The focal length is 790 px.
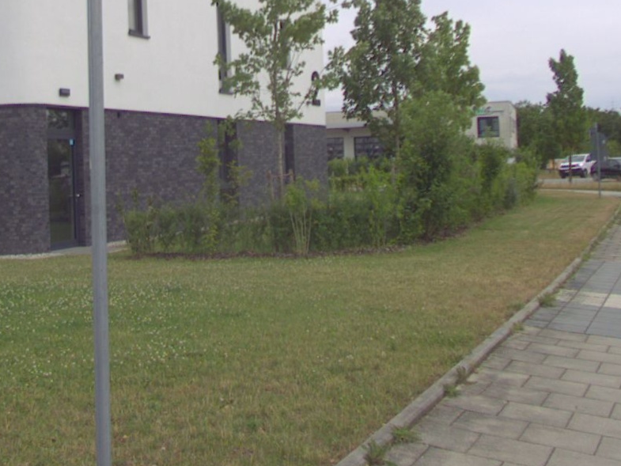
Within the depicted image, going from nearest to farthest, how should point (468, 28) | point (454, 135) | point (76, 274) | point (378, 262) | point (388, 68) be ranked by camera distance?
point (76, 274) → point (378, 262) → point (454, 135) → point (388, 68) → point (468, 28)

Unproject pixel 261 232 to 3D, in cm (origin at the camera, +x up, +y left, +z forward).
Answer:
(1, 81, 1304)

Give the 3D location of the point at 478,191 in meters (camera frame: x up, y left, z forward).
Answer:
(0.90, -3.45, 17.77)

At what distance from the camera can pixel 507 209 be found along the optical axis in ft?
81.5

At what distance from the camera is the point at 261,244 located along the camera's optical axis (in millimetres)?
12999

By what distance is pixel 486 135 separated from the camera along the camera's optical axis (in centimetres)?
2206

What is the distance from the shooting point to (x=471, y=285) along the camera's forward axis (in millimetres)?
9407

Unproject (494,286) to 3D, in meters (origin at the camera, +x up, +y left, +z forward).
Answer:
(-0.54, -1.94, 9.31)

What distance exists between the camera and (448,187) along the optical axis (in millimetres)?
14918

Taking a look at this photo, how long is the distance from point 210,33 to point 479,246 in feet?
34.5

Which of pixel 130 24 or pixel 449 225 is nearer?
pixel 449 225

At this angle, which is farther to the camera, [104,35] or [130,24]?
[130,24]

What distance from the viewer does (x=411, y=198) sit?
15.6m

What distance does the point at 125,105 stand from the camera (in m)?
17.5

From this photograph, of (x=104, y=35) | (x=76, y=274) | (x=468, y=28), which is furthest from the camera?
(x=468, y=28)

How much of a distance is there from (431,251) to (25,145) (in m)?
7.64

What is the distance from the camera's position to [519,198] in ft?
81.3

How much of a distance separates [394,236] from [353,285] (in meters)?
5.44

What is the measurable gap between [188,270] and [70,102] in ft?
19.9

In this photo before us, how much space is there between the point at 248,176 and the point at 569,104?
2926 centimetres

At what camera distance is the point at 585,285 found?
392 inches

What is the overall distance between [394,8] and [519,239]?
23.9 ft
